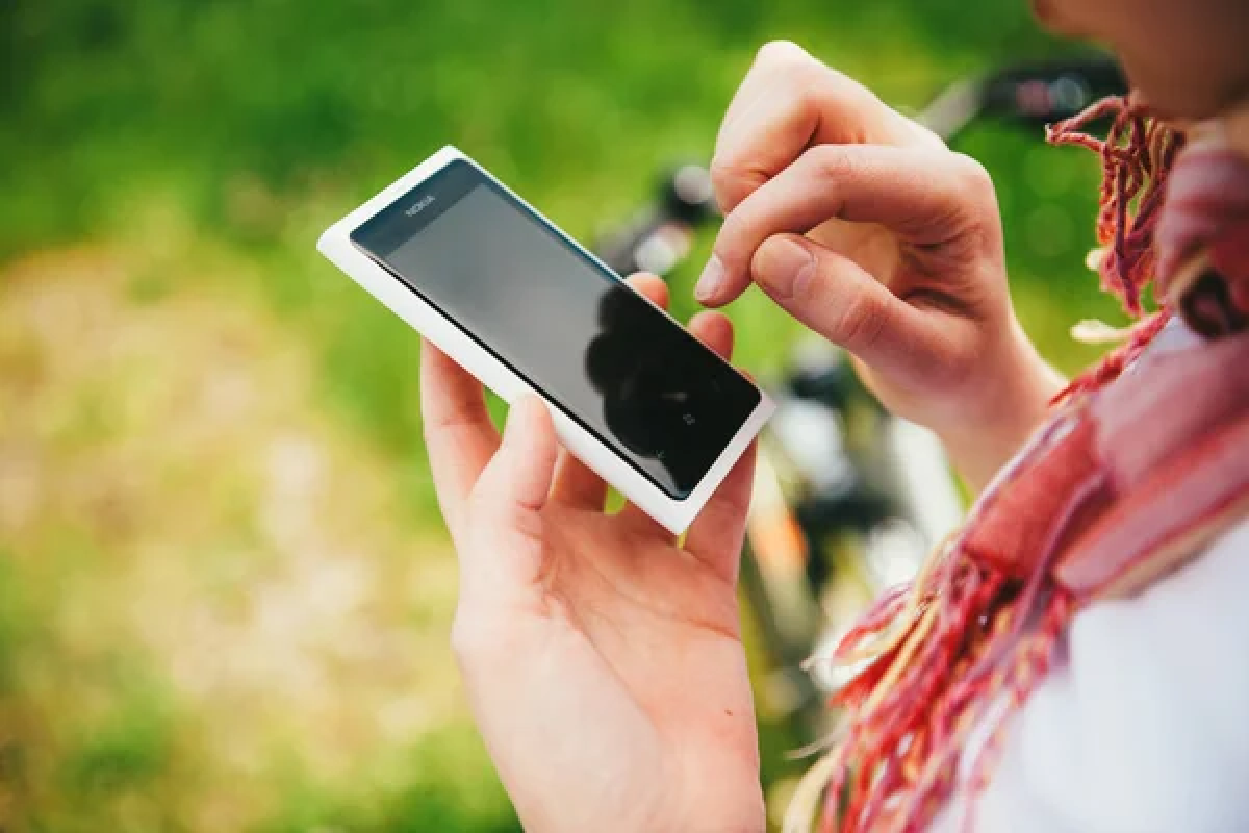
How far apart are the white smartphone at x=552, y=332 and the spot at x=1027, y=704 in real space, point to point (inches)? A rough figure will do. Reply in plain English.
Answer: ~6 inches
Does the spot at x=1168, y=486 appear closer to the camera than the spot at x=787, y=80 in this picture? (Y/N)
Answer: Y
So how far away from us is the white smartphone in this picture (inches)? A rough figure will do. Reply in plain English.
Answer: 17 inches or so.
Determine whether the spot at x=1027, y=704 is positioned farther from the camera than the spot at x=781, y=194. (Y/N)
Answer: N
